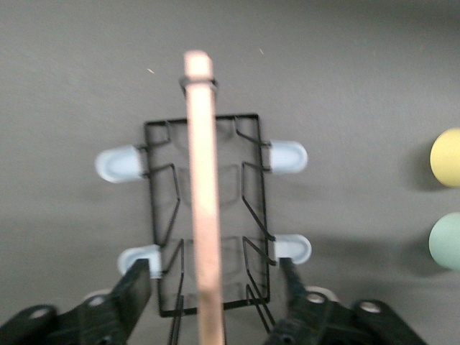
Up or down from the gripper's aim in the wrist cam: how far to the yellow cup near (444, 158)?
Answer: Up 6.8 cm
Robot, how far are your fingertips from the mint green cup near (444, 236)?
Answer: 33.0 cm
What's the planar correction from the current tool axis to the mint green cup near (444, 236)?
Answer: Right 27.6 cm, down 3.0 cm
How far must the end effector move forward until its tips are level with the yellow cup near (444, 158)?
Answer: 17.6 cm
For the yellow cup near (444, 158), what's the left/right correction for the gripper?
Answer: Right 26.6 cm
